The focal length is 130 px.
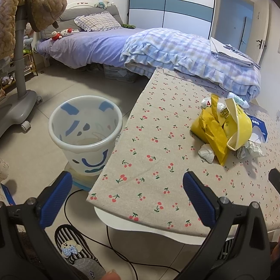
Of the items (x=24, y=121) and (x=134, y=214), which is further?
(x=24, y=121)

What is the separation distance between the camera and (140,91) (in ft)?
3.161

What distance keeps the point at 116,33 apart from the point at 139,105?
1066 millimetres

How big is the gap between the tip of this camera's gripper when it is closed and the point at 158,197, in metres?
0.100

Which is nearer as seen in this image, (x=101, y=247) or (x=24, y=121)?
(x=101, y=247)

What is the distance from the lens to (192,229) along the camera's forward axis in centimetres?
16.3

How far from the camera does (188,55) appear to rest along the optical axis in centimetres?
45.7

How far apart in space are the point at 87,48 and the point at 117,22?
1.302m

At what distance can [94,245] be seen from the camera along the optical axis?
343 mm

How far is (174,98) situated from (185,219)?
1.084 feet

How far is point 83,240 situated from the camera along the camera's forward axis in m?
0.327

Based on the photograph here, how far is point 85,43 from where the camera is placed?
0.724 metres

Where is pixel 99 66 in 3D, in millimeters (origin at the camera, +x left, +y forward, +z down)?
(374, 1081, -700)

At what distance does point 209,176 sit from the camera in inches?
9.14

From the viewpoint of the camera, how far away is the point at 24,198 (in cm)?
37.1

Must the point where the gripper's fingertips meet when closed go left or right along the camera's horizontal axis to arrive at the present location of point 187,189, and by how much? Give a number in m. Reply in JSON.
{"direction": "right", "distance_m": 0.053}

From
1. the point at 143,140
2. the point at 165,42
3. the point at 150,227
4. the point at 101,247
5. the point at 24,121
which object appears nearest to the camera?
the point at 150,227

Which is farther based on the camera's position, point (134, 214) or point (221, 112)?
point (221, 112)

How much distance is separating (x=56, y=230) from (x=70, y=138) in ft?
1.153

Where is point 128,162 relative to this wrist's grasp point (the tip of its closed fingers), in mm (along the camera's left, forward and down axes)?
(7, 101, 9)

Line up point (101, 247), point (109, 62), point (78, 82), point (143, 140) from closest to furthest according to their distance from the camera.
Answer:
1. point (143, 140)
2. point (101, 247)
3. point (109, 62)
4. point (78, 82)

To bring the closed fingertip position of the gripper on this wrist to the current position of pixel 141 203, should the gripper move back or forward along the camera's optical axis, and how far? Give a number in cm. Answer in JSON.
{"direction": "forward", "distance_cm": 5.4}

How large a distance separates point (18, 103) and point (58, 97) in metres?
0.320

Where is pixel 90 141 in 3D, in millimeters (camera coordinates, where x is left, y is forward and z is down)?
(180, 463, 4)

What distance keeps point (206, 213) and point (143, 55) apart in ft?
2.118

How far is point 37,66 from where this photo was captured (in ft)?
3.627

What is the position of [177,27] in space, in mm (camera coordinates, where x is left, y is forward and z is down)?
(-745, 1674, -2003)
